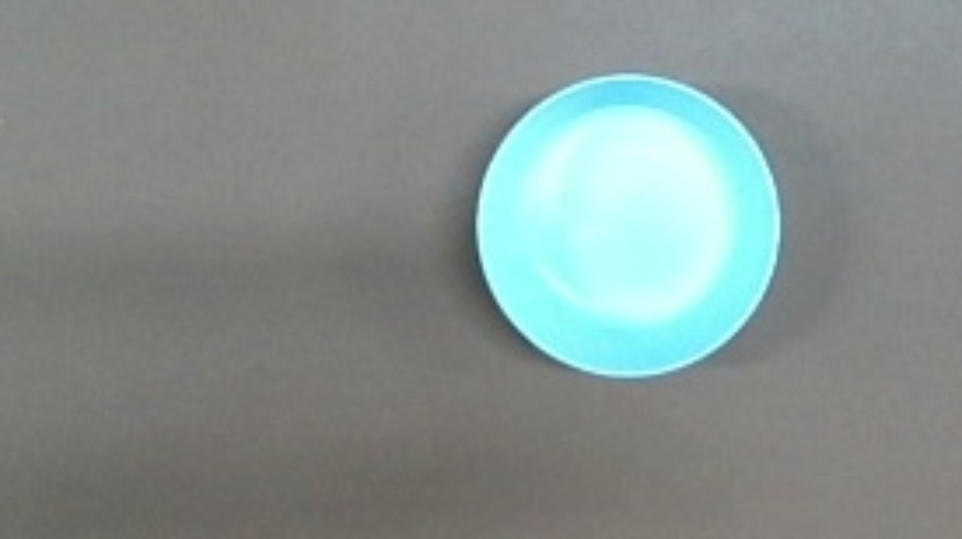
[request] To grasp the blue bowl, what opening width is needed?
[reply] ~12 centimetres
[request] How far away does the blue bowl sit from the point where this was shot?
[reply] ~57 centimetres
